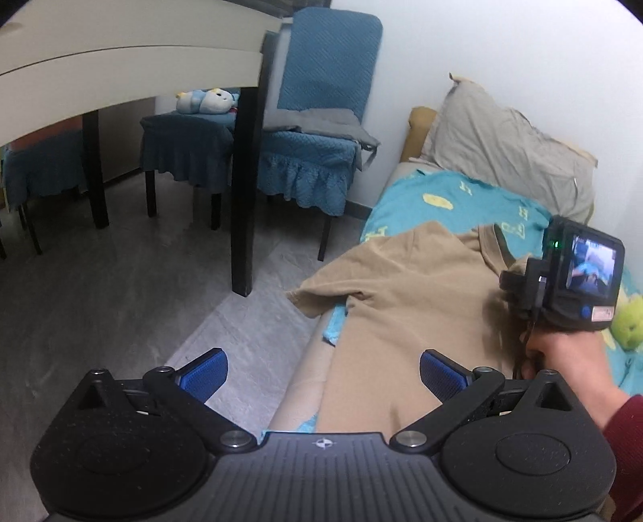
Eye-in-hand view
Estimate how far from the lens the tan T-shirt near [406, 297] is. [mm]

I'd estimate 321 mm.

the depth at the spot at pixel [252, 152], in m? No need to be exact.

I'd say 0.60 m.

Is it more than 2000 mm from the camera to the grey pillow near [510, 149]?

No.

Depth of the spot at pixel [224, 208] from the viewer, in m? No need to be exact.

I'd say 1.17 m.

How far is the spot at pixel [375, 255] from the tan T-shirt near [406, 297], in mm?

Estimated: 82 mm.

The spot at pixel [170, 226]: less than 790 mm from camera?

No.

